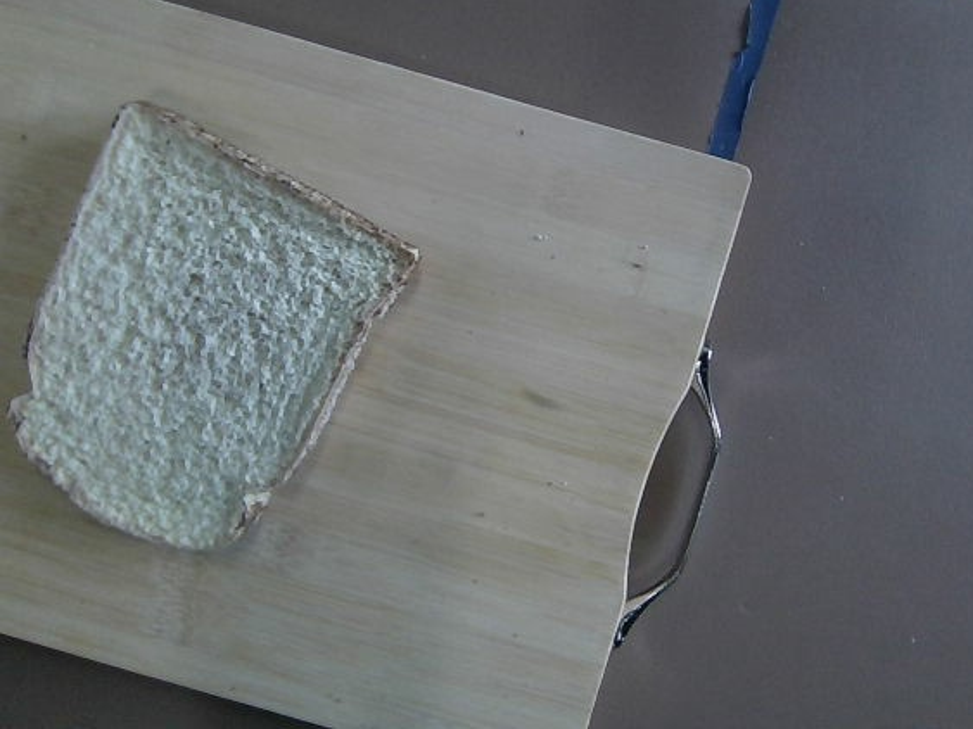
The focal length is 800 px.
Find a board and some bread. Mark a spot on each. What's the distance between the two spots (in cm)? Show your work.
Board: pixel (521, 420), depth ≈ 28.7 cm
Bread: pixel (199, 349), depth ≈ 28.2 cm
Difference in the image plane ≈ 11.7 cm
Depth difference = 28.7 − 28.2 = 0.5 cm
Distance = √(difference in the image plane² + depth difference²) = √(11.7² + 0.5²) = 11.7 cm
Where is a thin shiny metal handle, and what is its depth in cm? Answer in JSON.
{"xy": [712, 444], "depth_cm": 29.9}
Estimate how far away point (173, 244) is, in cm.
27.8
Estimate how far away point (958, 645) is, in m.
0.305
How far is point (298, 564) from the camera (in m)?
0.292
